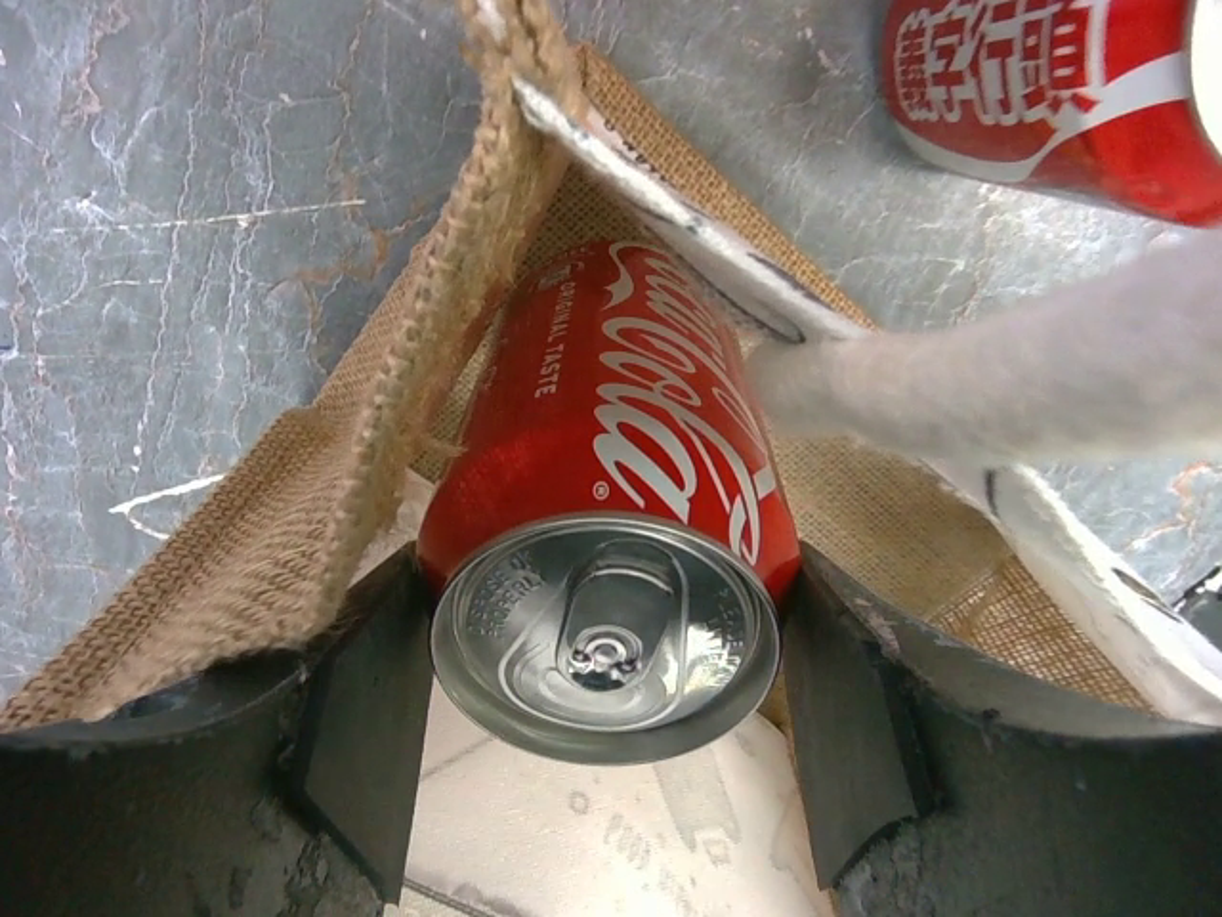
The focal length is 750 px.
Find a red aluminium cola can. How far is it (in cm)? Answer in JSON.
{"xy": [608, 543], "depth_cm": 11.0}
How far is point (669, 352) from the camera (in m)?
0.140
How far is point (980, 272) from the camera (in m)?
0.218
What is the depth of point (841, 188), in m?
0.208
